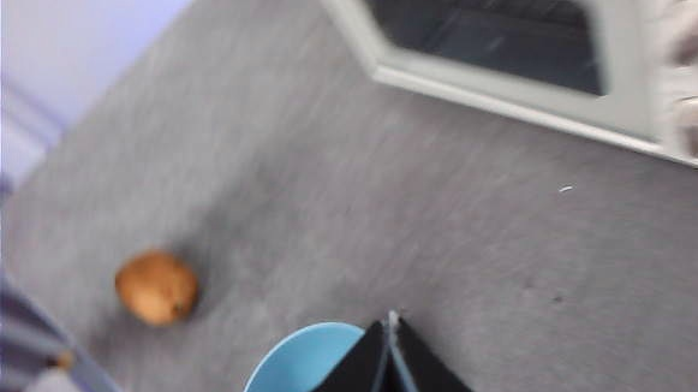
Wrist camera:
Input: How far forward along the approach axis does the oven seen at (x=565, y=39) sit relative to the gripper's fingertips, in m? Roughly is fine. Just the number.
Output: 0.26
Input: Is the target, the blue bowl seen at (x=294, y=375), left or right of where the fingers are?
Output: left
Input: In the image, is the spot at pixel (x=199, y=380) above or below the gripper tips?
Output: Below.
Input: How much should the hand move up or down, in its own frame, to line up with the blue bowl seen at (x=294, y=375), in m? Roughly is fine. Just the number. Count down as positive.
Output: 0.18
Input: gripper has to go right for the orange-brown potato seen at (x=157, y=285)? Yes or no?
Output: No.
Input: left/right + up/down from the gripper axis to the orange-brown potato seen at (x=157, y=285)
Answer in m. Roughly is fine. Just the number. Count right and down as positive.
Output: -0.21, 0.15
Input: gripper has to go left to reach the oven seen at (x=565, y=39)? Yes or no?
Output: No.
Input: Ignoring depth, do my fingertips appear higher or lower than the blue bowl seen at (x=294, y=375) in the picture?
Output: Higher.
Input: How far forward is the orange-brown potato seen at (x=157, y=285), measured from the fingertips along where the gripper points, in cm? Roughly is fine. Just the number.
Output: 32
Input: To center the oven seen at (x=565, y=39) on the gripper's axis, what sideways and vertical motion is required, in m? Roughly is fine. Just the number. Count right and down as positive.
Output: 0.11, -0.06
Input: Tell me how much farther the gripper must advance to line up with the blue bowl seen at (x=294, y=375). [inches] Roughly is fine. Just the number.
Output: 9
